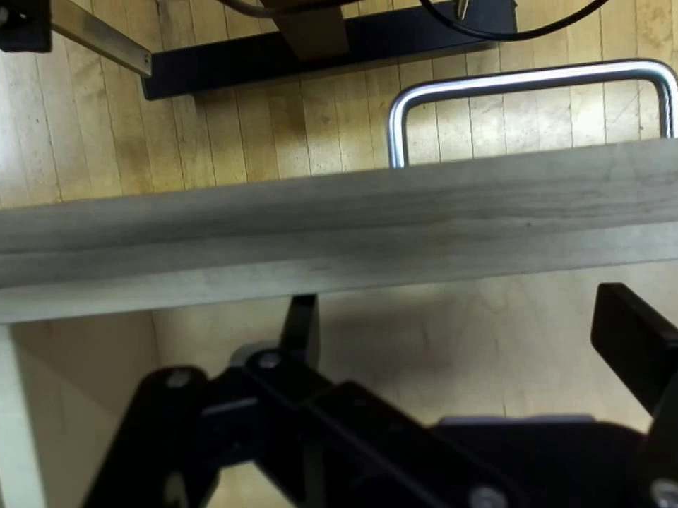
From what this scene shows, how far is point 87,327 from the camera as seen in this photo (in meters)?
0.194

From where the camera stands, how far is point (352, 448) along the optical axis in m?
0.082

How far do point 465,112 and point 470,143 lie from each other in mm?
54

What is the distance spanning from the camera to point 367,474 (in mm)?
80

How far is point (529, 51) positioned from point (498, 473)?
938 mm

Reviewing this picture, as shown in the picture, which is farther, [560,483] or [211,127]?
[211,127]

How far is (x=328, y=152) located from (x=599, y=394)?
74.4 cm

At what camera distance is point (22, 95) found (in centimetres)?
95.0

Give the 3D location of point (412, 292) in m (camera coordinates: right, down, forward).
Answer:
(0.033, 0.017, 0.229)

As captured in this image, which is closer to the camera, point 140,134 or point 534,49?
point 534,49

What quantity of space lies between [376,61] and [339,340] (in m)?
0.692

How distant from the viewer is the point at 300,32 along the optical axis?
0.645m

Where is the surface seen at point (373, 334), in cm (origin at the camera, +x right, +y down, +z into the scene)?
(1.6, 3.6, 23.4)

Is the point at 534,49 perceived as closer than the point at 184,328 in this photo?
No

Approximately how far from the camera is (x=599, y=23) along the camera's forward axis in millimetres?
857

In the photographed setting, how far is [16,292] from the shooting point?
0.140 m

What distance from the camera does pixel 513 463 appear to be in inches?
3.24
